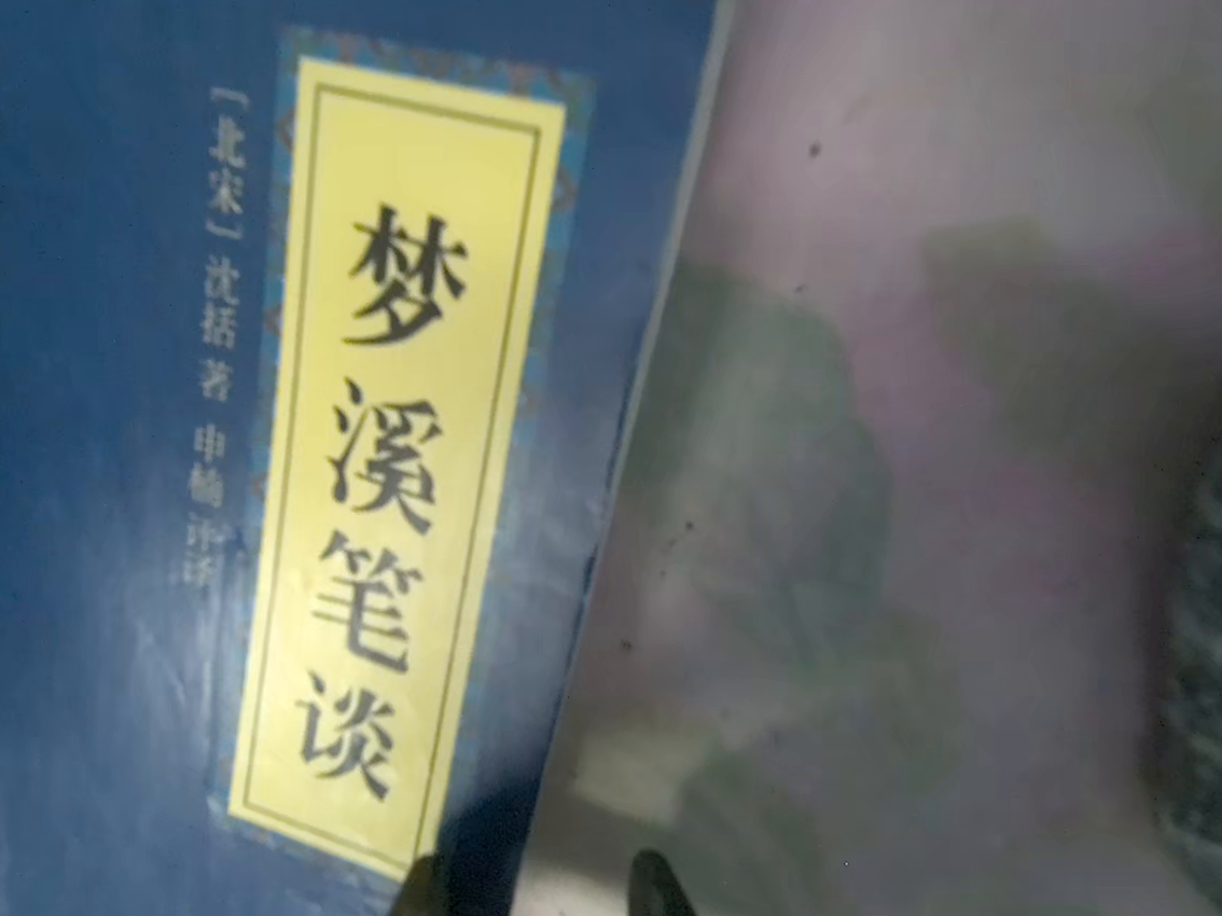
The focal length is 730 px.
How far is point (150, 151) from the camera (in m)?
0.09
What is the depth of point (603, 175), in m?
0.08
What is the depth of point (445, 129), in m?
0.08
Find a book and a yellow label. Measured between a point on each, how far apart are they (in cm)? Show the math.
Book: at (206, 174), depth: about 8.8 cm
Yellow label: at (421, 183), depth: about 8.2 cm
Difference across the image: about 2.7 cm
Depth difference = 8.8 - 8.2 = 0.6 cm
Straight-line distance = sqrt(difference across the image^2 + depth difference^2) = sqrt(2.7^2 + 0.6^2) = 2.8 cm
